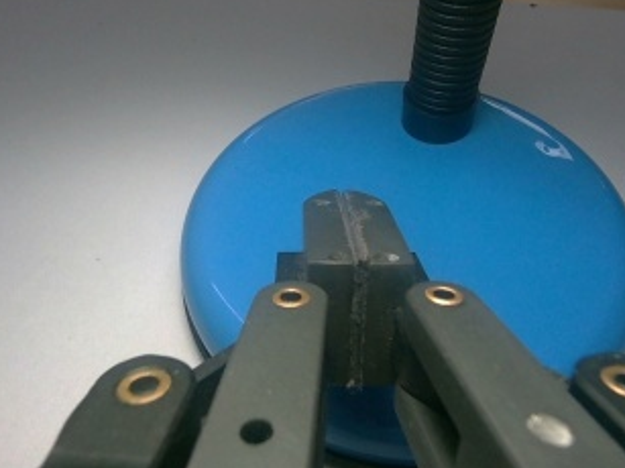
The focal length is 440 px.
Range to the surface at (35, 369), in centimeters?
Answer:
13cm.
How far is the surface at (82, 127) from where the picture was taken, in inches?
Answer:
8in.
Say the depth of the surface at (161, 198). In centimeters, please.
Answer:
18cm.
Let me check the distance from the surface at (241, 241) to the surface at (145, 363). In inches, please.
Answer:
3in.
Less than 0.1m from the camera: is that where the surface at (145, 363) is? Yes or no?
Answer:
Yes.
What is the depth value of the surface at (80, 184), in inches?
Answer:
7in.
